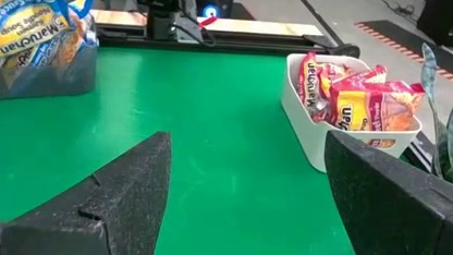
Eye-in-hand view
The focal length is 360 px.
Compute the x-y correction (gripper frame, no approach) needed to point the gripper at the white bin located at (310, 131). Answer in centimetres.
right 10.3, then down 16.0

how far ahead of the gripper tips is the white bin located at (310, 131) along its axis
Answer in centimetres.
32.9

